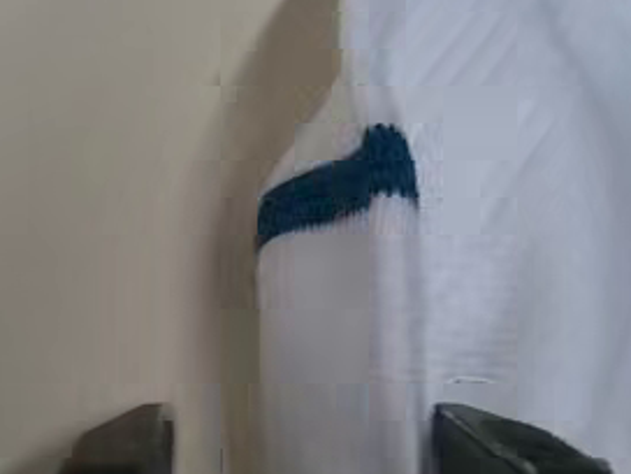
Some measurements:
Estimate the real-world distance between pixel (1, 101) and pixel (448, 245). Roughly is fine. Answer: ~6 cm
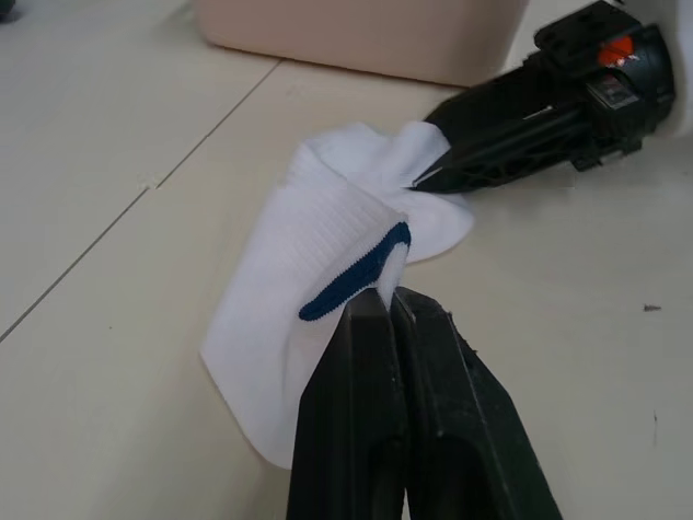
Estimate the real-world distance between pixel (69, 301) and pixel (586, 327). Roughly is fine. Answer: ~20 cm
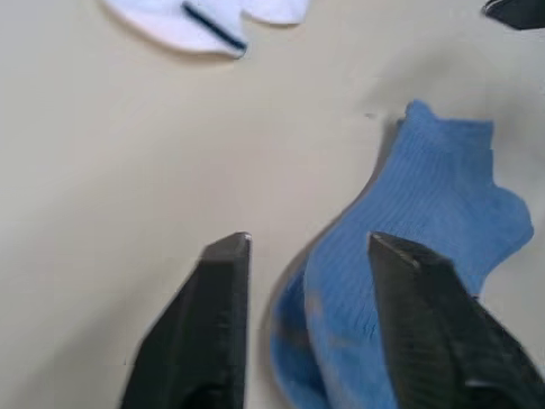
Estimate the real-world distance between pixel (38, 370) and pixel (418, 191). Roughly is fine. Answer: ~20 cm
